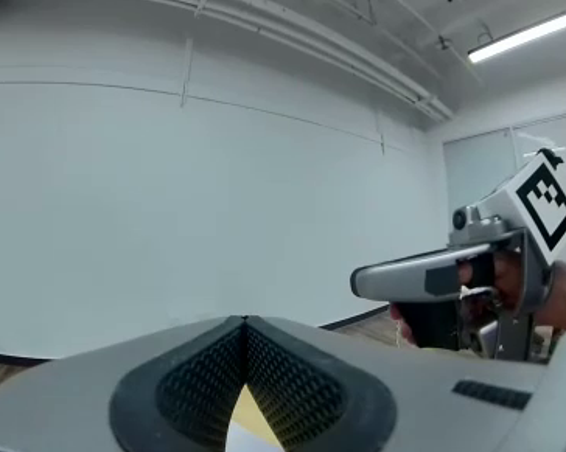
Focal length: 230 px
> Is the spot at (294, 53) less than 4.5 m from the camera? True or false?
true
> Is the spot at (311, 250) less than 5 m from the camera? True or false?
true
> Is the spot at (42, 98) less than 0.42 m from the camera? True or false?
false
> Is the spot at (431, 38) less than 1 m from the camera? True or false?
false
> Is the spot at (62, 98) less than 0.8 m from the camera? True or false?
false
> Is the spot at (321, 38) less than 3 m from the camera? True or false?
true
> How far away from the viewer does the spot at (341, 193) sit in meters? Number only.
2.49
